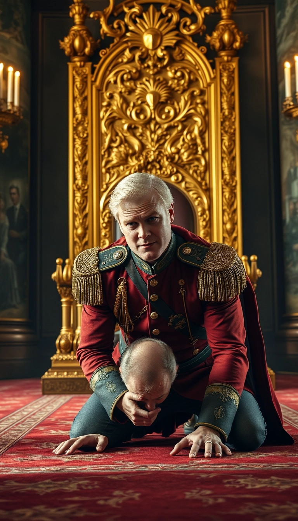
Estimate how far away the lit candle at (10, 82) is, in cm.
595.3
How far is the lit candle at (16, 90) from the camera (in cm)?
599.6
